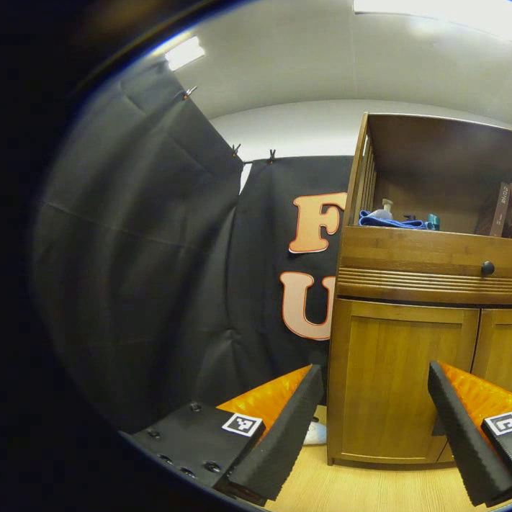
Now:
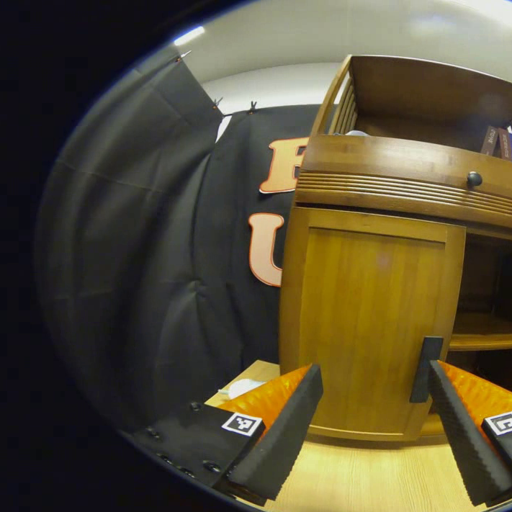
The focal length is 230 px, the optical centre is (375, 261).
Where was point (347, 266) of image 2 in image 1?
[384, 345]
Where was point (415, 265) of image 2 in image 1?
[437, 342]
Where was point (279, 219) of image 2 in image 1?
[310, 279]
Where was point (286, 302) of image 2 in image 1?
[334, 370]
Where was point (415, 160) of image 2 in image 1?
[436, 253]
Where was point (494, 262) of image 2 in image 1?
hidden
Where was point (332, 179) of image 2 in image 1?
[368, 274]
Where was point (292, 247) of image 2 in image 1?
[338, 331]
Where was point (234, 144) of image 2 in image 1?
[258, 197]
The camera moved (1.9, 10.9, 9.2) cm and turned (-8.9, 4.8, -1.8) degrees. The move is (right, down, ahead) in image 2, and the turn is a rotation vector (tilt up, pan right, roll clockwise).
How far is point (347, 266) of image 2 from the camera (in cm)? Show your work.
Match in image 1: (384, 345)
Lens distortion: too large to triangulate
Depth ≈ 35.1 cm
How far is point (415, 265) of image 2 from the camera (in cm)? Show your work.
Match in image 1: (437, 342)
Lens distortion: too large to triangulate
Depth ≈ 35.2 cm
